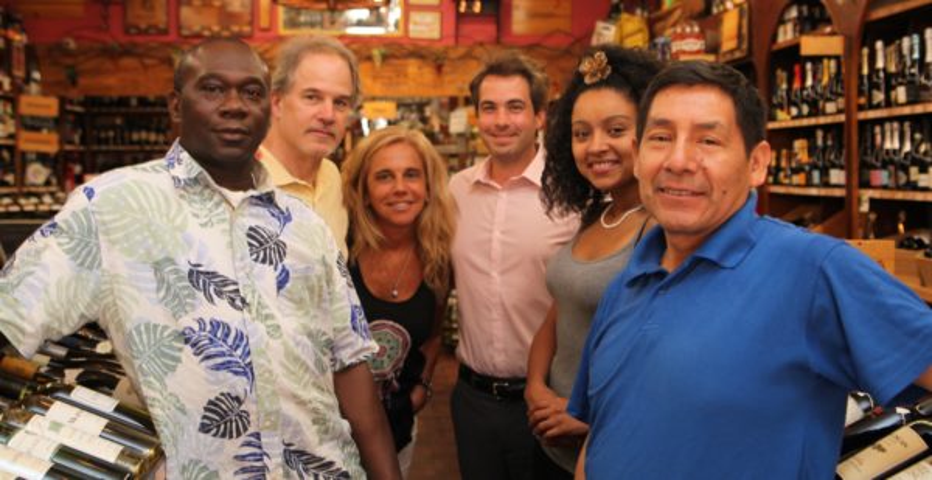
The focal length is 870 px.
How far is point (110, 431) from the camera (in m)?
1.522
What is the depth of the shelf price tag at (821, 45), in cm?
473.0
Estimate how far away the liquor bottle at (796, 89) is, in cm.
542.6
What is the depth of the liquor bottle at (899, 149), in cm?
451.4
